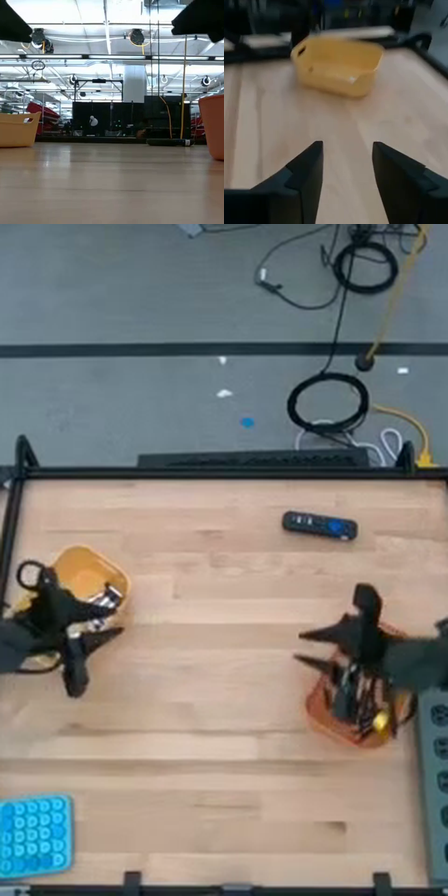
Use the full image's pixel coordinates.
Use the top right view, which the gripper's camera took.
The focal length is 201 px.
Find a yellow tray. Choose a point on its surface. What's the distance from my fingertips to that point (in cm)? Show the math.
Where the fingertips would meet: at (349, 147), depth ≈ 10.9 cm
Yellow tray: at (338, 62), depth ≈ 54.3 cm
Forward = object depth − fingertip depth = 54.3 − 10.9 = 43.4 cm
Right of the fingertips ≈ 1.2 cm
Down from the fingertips ≈ -15.6 cm
Total distance = √(forward² + right² + down²) = √(43.4² + 1.2² + (-15.6)²) = 46.1 cm
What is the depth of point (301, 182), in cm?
6.2
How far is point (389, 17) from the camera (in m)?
2.272
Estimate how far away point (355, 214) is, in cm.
27.6
